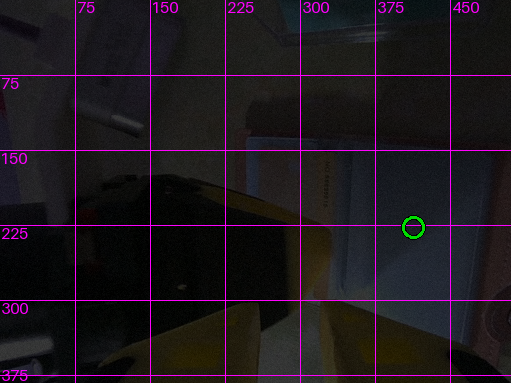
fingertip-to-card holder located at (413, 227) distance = 8.6 cm.
